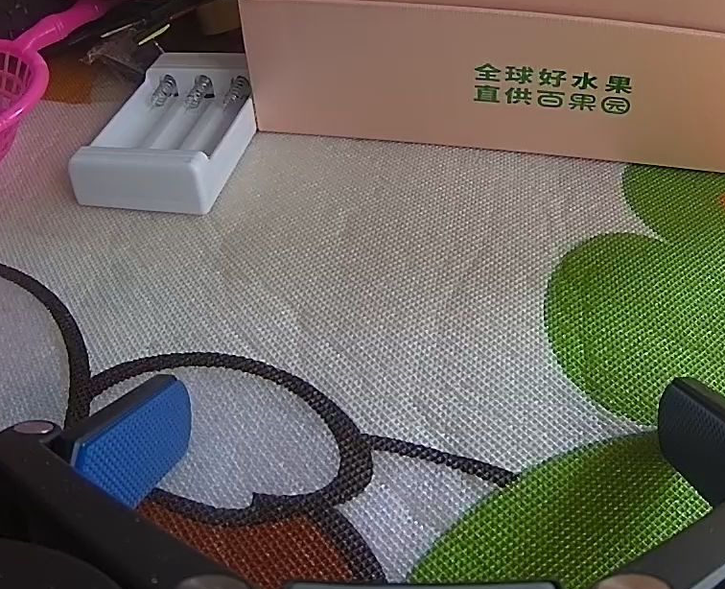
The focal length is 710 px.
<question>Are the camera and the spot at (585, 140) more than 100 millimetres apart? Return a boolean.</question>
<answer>True</answer>
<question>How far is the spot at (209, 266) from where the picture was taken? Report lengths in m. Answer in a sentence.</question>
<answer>The camera sees the spot at (209, 266) at a depth of 0.197 metres.</answer>
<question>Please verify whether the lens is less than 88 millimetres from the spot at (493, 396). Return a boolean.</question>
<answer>False</answer>
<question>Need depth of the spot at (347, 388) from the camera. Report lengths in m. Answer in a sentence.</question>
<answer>In this image, the depth of the spot at (347, 388) is roughly 0.164 metres.</answer>
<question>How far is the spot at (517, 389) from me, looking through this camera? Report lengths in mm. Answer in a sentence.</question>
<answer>The spot at (517, 389) has a depth from the camera of 160 millimetres.</answer>
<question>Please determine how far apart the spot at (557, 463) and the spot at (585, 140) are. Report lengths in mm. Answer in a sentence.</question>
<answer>The spot at (557, 463) and the spot at (585, 140) sit about 113 millimetres from each other.</answer>
